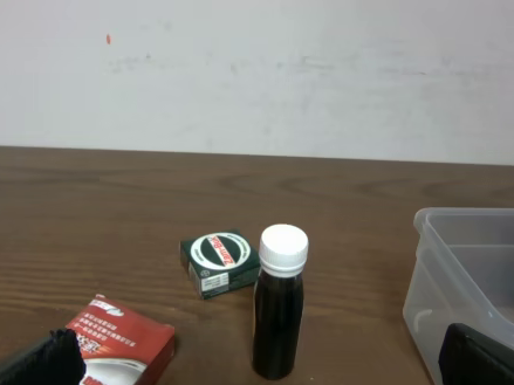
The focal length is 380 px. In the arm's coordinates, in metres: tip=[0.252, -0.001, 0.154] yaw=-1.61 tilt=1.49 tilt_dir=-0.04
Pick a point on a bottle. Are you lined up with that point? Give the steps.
Bottle: pixel (285, 243)
Going straight down, the gripper lands: below the picture
Gap right in the picture: about 0.023 m
Gap up in the picture: about 0.122 m
Picture right, in the arm's axes = (cos(yaw), sin(yaw)) = (cos(-1.61), sin(-1.61)) = (-0.039, -0.999)
Picture up, in the arm's axes = (-sin(yaw), cos(yaw)) = (0.999, -0.039)
Move = gap right * picture right + gap up * picture up = 0.023 * (-0.039, -0.999) + 0.122 * (0.999, -0.039) = (0.121, -0.028) m
New position = tip + move = (0.252, -0.001) + (0.121, -0.028) = (0.373, -0.029) m
Length of the move = sqrt(0.121^2 + (-0.028)^2) = 0.124 m
Lined up (within 0.02 m)? 0.124 >= 0.02, so no
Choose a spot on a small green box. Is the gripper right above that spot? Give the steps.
Small green box: pixel (219, 256)
Going straight down, the gripper lands: below the picture
Gap right in the picture: about -0.021 m
Gap up in the picture: about 0.215 m
Picture right, in the arm's axes = (cos(yaw), sin(yaw)) = (cos(-1.61), sin(-1.61)) = (-0.039, -0.999)
Picture up, in the arm's axes = (-sin(yaw), cos(yaw)) = (0.999, -0.039)
Move = gap right * picture right + gap up * picture up = -0.021 * (-0.039, -0.999) + 0.215 * (0.999, -0.039) = (0.216, 0.013) m
New position = tip + move = (0.252, -0.001) + (0.216, 0.013) = (0.468, 0.012) m
Length of the move = sqrt(0.216^2 + 0.013^2) = 0.216 m
Lined up (within 0.02 m)? 0.216 >= 0.02, so no
